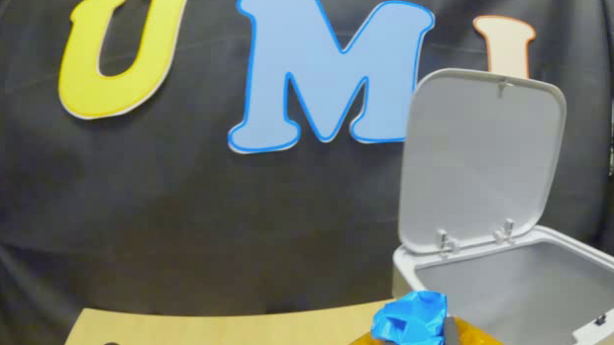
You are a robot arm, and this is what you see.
(1) Tell me how far into the scene the crumpled paper located at <413, 341> sits, measured from the camera.
Solution: about 97mm
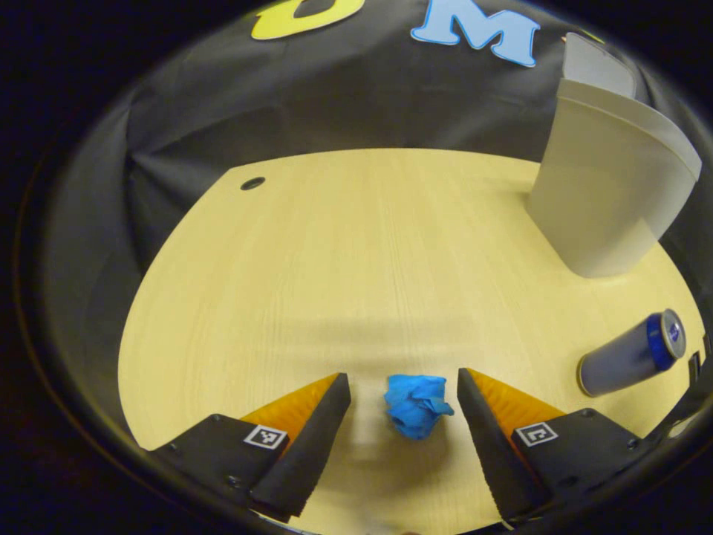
(2) Tell me how far into the scene the worktop located at <371, 253> sits, measured from the camera.
Solution: about 263mm
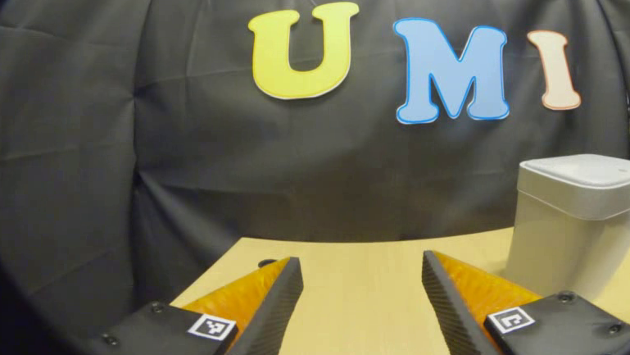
(3) Tell me how far into the scene the spot at <356, 33> sits, measured from the camera.
Solution: about 606mm
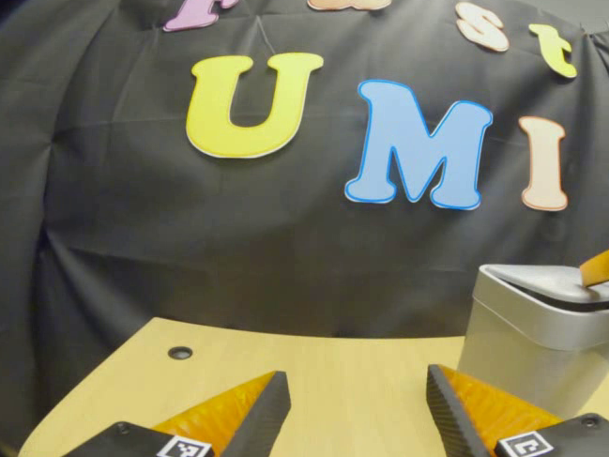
(4) Tell me how far into the scene the counter located at <336, 421> sits, measured from the camera.
Solution: about 405mm
